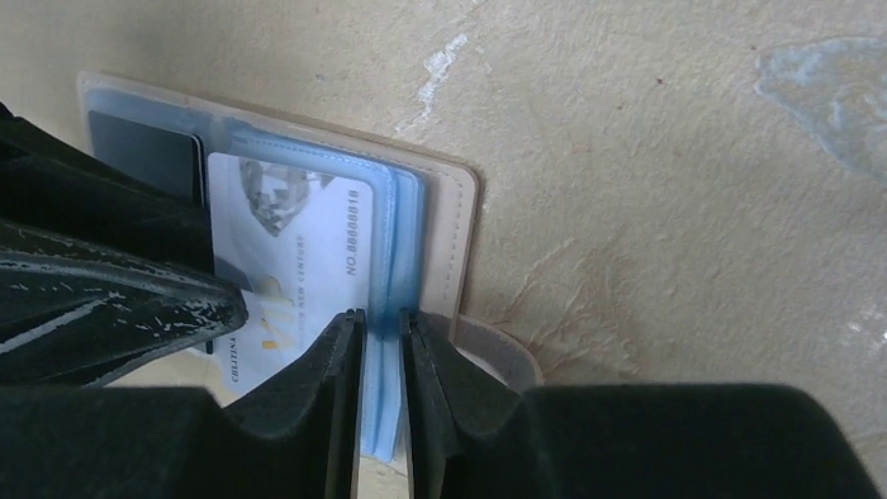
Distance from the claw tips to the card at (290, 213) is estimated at 35 millimeters.
